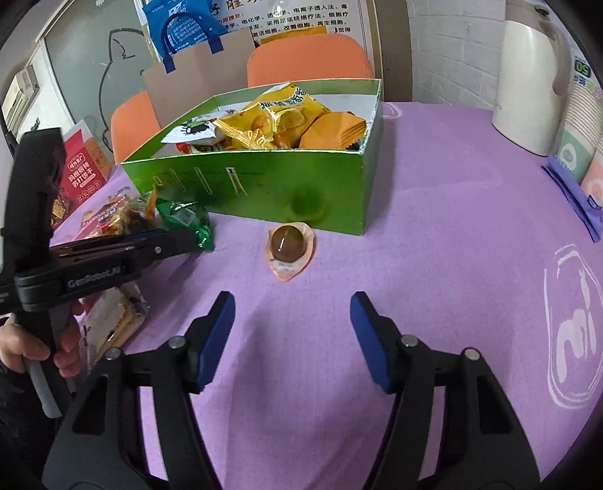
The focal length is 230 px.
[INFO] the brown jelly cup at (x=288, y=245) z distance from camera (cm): 16
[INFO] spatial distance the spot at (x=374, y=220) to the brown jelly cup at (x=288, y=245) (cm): 7
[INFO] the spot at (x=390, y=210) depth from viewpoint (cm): 17
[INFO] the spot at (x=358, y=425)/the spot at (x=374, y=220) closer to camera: spot at (x=358, y=425)
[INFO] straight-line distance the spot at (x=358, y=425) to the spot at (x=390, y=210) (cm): 15
